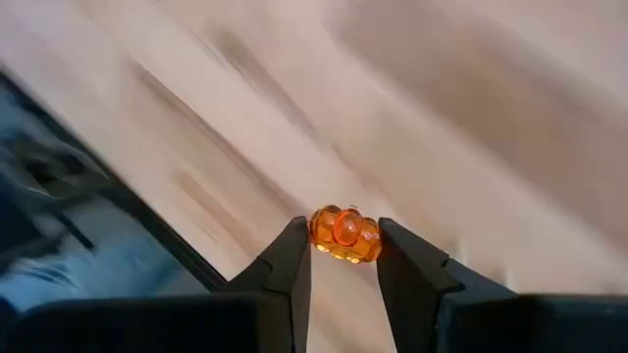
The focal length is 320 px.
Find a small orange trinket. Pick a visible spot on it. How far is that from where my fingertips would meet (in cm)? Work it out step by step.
Where the fingertips would meet: pixel (350, 230), depth ≈ 10.9 cm
Small orange trinket: pixel (343, 231), depth ≈ 9.1 cm
Ahead = object depth - fingertip depth = 9.1 - 10.9 = -1.8 cm
Right of the fingertips ≈ -0.4 cm
Down from the fingertips ≈ -0.3 cm
Straight-line distance = √(ahead² + right² + down²) = √((-1.8)² + (-0.4)² + (-0.3)²) = 1.9 cm
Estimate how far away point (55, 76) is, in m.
0.263
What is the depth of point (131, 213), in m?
0.261
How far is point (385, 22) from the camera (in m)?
0.155
